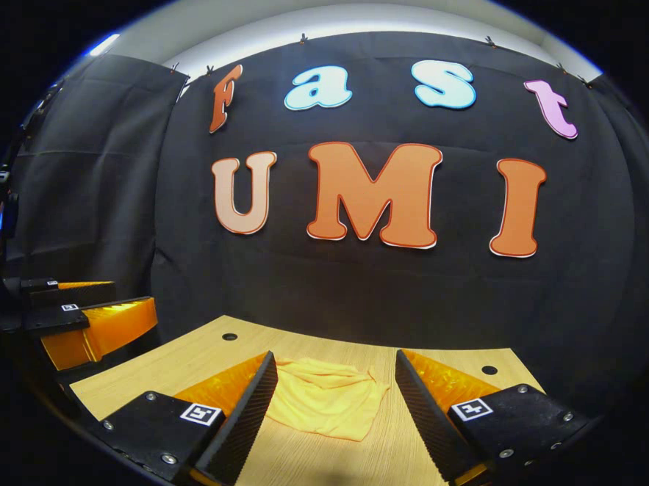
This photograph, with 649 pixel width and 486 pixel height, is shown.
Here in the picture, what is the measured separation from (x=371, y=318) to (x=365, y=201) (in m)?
0.395

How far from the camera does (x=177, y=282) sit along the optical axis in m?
0.764

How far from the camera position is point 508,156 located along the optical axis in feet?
1.556

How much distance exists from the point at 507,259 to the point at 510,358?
0.365m

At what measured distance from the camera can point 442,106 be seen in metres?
0.519

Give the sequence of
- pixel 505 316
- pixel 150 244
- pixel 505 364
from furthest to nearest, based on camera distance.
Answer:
pixel 150 244 > pixel 505 316 > pixel 505 364

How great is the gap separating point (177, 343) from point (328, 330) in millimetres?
508

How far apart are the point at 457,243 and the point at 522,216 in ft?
0.750

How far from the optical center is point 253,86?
685 millimetres

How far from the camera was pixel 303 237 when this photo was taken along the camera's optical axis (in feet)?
2.265

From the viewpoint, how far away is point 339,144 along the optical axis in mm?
615

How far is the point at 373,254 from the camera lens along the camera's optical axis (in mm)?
636

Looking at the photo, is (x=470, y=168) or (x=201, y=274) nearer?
(x=470, y=168)

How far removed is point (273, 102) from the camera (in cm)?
67.0

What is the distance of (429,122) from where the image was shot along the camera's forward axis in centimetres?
53.9

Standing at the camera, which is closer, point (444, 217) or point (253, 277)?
point (444, 217)

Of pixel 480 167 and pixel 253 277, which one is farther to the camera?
pixel 253 277

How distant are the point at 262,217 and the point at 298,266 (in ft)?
0.693

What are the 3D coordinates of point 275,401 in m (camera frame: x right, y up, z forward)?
(-0.107, -0.379, 0.383)

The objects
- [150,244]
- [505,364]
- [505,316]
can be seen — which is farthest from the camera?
[150,244]

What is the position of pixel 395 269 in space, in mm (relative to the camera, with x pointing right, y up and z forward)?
(195, -83, 625)

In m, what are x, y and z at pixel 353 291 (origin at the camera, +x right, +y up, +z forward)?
(0.086, -0.160, 0.675)

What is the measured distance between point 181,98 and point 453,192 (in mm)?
1136
